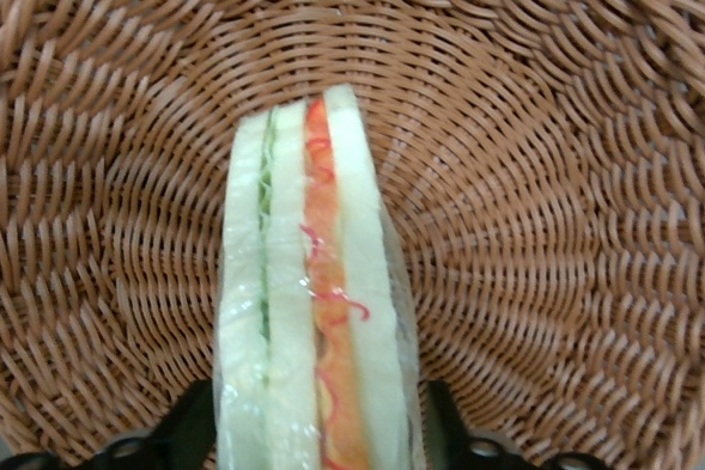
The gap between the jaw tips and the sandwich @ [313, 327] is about 5.1cm.
